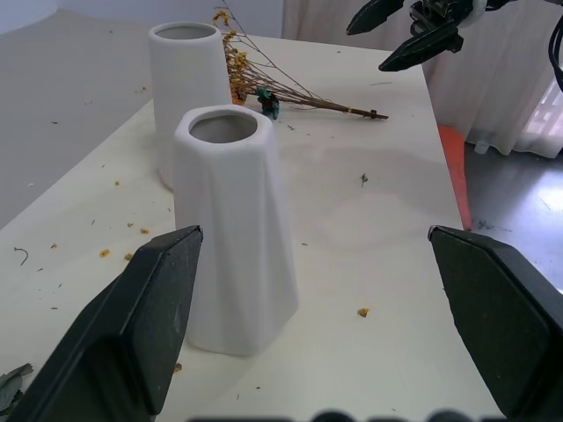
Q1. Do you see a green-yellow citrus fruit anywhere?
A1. no

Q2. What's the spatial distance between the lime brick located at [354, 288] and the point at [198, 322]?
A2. I can't answer that: there isn't a lime brick in the photo.

